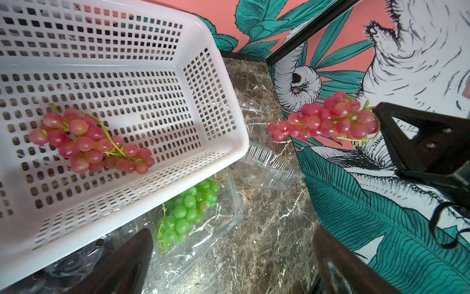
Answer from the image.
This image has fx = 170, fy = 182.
### Up or down, and how much, to bring the fingers in line with the white basket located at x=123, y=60 in the wrist camera picture? Give it in centimeters. Answer in a sentence.
For the arm to point straight at the white basket, its up/down shift in the gripper's own frame is 7.7cm up.

### Along the tool's pointing axis, how far past the tip is the container located at x=263, y=169? Give it in centimeters. Answer in a sentence.
In the gripper's forward direction, the gap from the tips to the container located at x=263, y=169 measures 34.4cm.

### Approach-axis distance from fingertips to the white basket, please. Give it in centimeters. Answer in a sentence.
Moving straight along its axis, the tool tip reaches the level of the white basket after 27.2cm.

### Relative to the TCP, is the container located at x=263, y=169 off to the right?
Yep

### What's the sideways correction so the jaws line up with the white basket? Give it in centimeters. Answer in a sentence.
In the left-right direction, the white basket is displaced from the claw by 19.8cm left.

